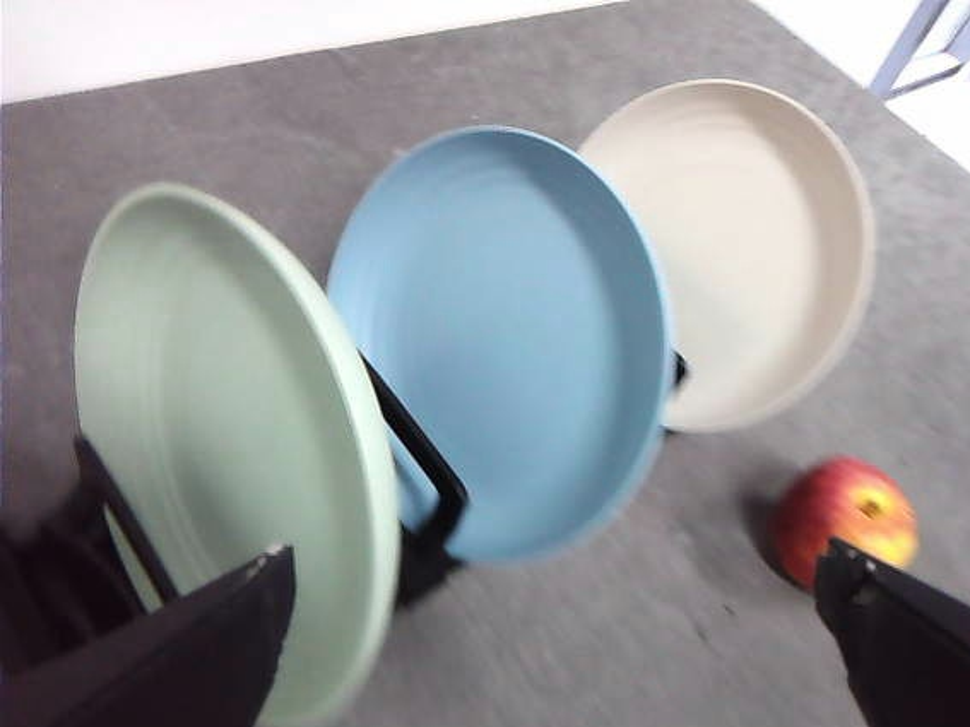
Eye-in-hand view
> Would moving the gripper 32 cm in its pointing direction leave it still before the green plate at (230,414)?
no
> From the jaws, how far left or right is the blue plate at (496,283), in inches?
left 1.2 in
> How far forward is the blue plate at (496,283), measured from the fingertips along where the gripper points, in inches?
approximately 10.4 in
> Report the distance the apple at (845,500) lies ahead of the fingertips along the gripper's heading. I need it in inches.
approximately 10.4 in
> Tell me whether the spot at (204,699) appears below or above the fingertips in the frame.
below
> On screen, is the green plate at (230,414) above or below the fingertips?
above
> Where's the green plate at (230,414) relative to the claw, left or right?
left
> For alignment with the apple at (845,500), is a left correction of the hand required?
no
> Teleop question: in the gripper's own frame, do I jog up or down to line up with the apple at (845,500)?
down
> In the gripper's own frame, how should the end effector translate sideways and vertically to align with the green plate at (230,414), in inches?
left 5.3 in and down 1.6 in
